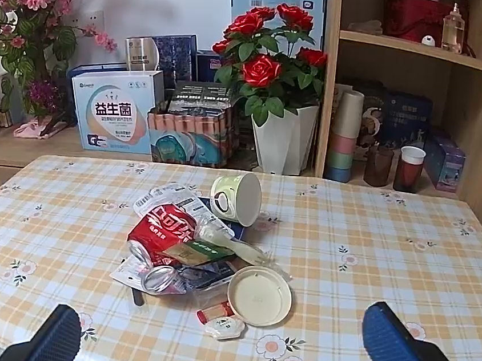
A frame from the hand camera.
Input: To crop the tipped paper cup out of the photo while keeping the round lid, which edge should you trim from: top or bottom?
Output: top
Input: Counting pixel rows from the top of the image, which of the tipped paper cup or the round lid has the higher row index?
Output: the round lid
